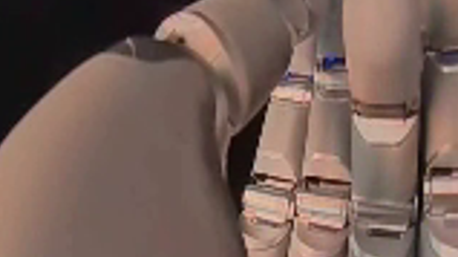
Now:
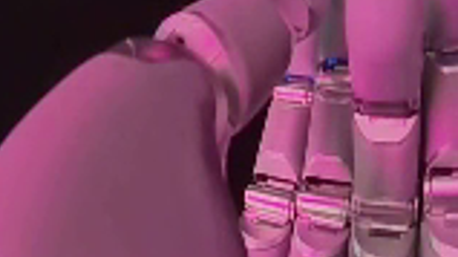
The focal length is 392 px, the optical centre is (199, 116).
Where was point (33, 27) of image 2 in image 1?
out of view
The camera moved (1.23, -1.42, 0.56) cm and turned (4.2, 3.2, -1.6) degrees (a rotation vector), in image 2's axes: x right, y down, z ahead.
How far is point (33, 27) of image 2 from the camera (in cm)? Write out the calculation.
Match in image 1: out of view, so can't triangulate
Depth by eye ≈ 70.1 cm
